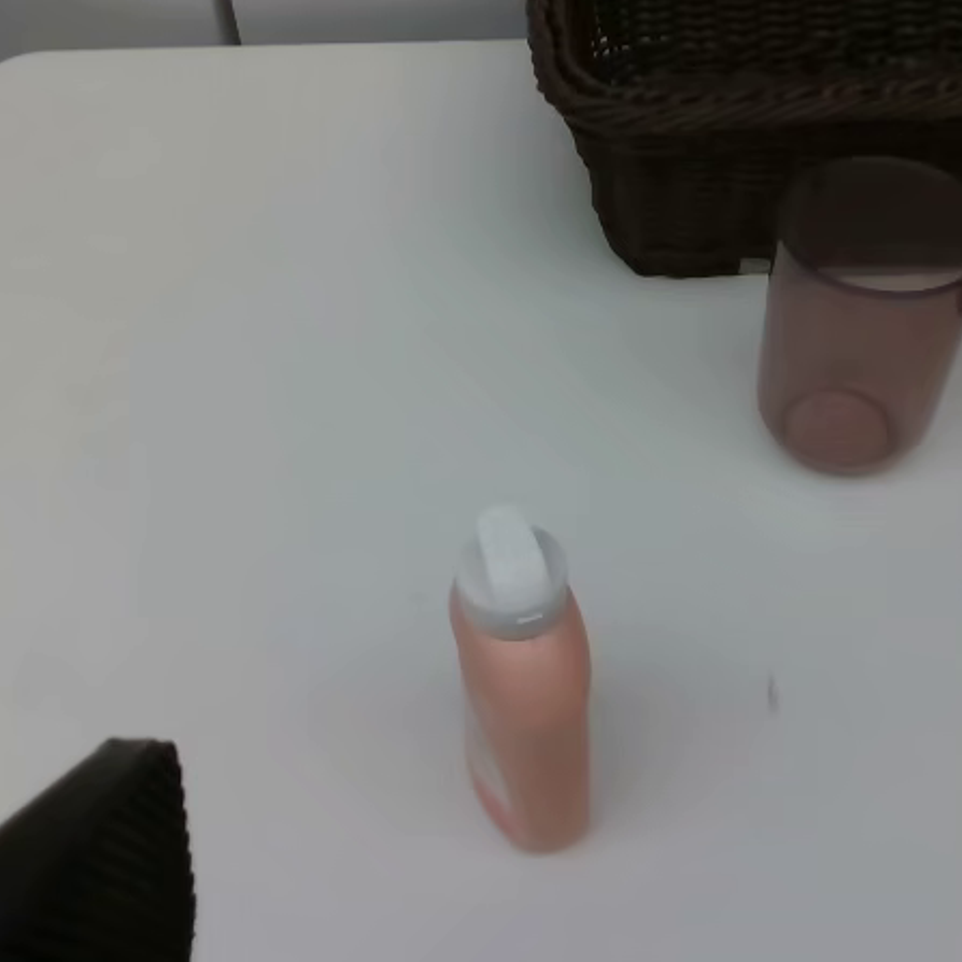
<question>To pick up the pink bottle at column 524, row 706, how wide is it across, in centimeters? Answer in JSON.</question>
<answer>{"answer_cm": 3.3}</answer>
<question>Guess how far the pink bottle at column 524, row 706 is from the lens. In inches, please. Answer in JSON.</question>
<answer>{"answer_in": 12.6}</answer>
